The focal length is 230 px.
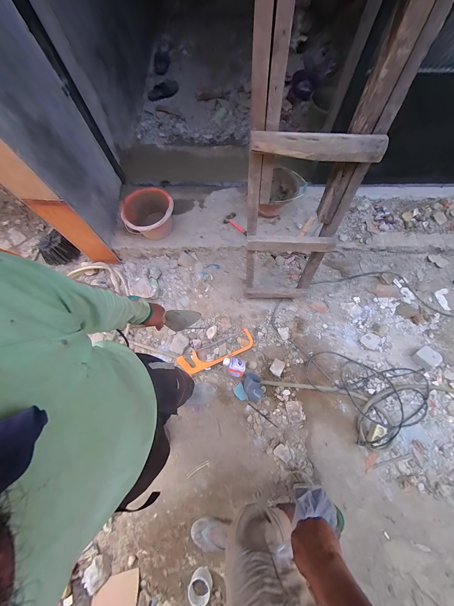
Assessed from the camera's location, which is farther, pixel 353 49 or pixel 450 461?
pixel 450 461

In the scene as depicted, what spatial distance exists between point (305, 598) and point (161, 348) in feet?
3.71

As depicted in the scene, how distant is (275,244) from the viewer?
966mm

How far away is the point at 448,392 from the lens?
1.29 metres

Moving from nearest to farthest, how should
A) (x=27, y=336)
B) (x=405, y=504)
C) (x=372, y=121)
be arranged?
(x=27, y=336), (x=372, y=121), (x=405, y=504)

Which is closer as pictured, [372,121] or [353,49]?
[372,121]

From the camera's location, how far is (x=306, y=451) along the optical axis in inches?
49.70

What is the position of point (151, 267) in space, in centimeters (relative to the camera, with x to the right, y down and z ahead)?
(-47.0, -22.9, 147.3)

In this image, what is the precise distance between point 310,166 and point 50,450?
72.32 inches

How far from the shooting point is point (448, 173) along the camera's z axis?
4.887 ft

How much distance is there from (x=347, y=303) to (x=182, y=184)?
1347 mm

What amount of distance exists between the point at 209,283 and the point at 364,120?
1.05 metres

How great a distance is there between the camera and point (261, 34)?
1.595 ft

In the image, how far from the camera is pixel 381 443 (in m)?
1.22

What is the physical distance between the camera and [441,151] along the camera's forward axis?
4.477 feet

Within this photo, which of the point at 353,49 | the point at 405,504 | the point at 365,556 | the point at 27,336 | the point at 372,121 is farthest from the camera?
the point at 405,504

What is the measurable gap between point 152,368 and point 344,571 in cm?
50.7

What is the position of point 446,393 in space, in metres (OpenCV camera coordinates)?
(1.236, 0.503, 1.291)

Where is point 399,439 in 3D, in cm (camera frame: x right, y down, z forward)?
(92.8, 72.4, 125.4)

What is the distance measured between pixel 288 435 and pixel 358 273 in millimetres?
1060

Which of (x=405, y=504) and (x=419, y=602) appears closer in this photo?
(x=419, y=602)

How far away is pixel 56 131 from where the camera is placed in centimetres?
87.6

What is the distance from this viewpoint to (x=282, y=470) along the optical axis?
1226 mm
